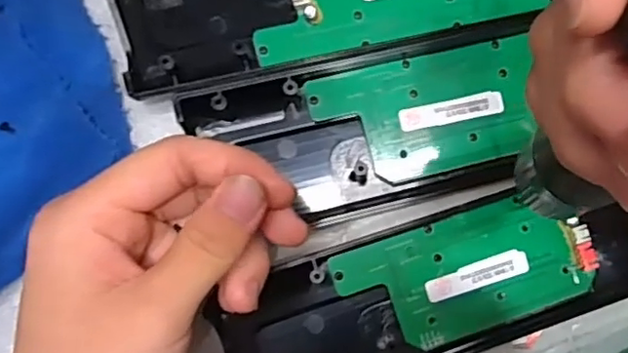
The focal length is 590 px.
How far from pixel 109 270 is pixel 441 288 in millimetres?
134

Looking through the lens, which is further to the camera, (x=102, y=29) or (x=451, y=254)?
(x=102, y=29)

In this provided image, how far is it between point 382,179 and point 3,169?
0.159 metres

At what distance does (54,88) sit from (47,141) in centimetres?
2.3

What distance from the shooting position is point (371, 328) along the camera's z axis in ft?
0.885

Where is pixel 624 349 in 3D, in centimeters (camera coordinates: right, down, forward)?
(15.5, 8.6, 26.4)

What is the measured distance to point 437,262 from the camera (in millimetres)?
263

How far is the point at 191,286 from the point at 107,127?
4.52 inches

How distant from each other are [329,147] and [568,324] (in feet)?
0.474

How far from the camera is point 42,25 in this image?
0.296 m

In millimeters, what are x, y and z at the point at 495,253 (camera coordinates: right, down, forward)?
(84, 35, 262)

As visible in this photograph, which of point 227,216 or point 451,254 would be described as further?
point 451,254

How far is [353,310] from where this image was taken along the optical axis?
0.892 ft

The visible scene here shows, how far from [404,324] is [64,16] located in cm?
20.0

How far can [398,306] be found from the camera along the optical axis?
0.261 metres

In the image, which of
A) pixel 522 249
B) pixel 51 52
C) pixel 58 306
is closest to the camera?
pixel 58 306

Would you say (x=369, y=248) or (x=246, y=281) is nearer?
(x=246, y=281)

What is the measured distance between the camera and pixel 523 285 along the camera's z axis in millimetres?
258

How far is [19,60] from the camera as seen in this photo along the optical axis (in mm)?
294

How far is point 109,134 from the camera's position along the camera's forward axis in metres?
0.292

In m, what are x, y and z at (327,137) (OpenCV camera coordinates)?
(0.008, -0.017, 0.284)

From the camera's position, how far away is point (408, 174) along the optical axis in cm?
27.8

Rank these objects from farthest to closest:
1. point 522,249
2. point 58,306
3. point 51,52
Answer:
point 51,52 > point 522,249 > point 58,306
